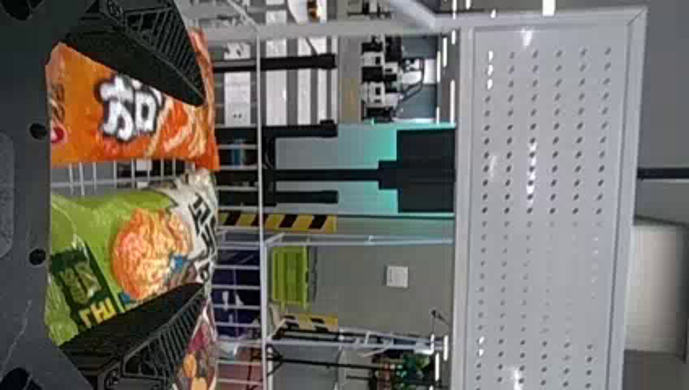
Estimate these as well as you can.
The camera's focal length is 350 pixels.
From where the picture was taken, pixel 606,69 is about 383 mm away.
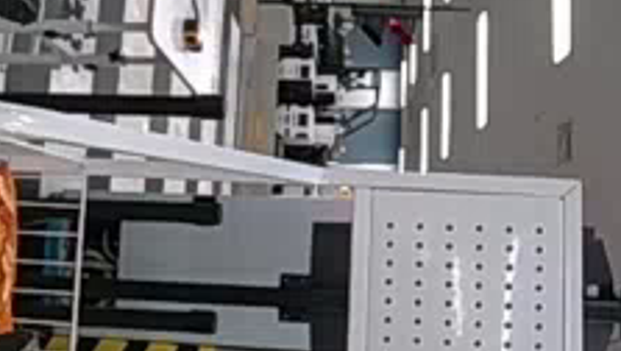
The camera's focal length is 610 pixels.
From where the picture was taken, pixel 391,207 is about 529 mm away.
